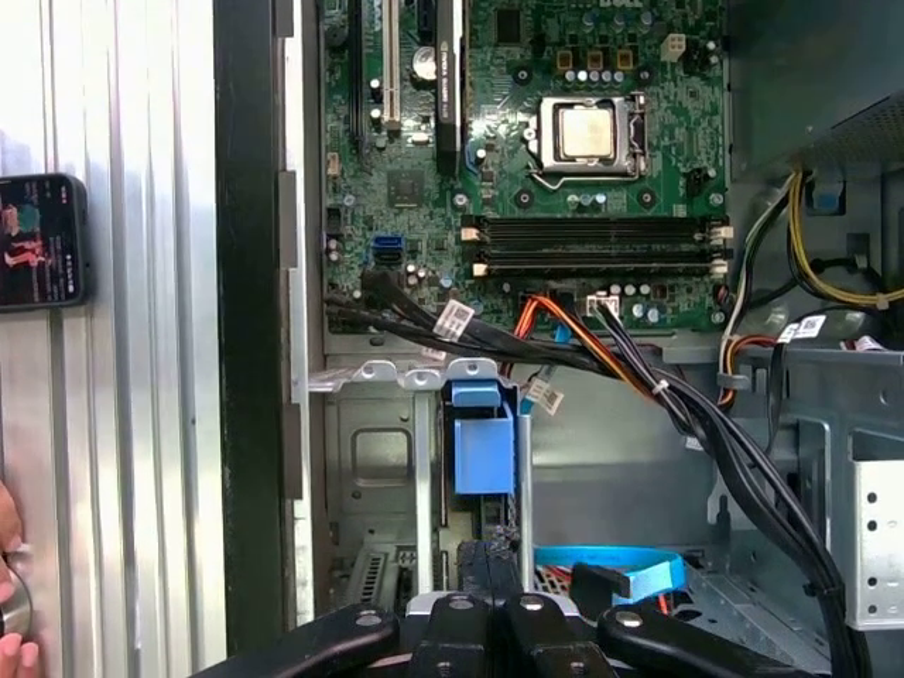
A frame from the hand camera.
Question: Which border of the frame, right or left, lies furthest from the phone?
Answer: right

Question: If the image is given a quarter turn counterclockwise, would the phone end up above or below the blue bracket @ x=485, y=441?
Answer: below

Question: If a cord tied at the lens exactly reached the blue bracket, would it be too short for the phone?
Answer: yes

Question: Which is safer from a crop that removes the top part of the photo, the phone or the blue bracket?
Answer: the blue bracket

